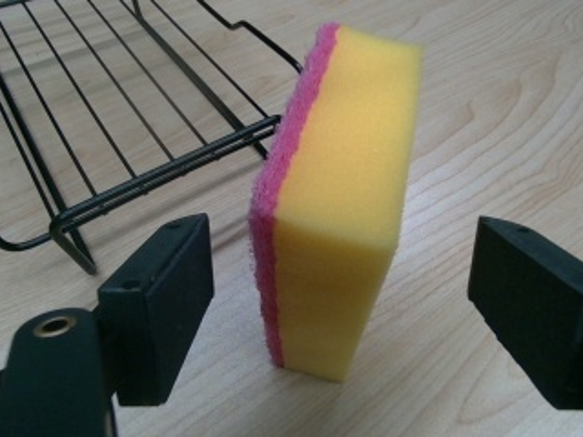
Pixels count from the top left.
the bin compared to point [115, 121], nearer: Can't see any bin.
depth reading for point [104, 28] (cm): 30
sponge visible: Yes.
